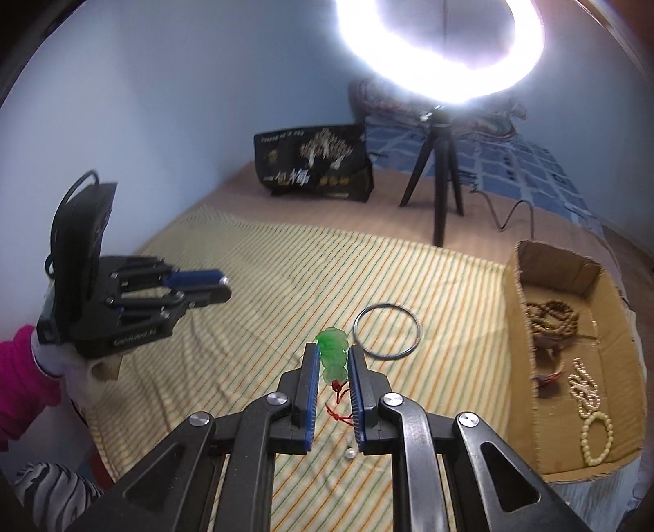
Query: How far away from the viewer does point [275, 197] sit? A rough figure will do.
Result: 510 mm.
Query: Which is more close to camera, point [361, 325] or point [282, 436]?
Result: Point [282, 436].
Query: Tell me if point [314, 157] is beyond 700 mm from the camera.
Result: Nope.
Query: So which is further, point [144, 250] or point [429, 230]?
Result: Point [144, 250].
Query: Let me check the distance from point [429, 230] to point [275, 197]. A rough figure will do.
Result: 323 mm.
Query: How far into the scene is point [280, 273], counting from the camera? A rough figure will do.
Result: 339 mm.
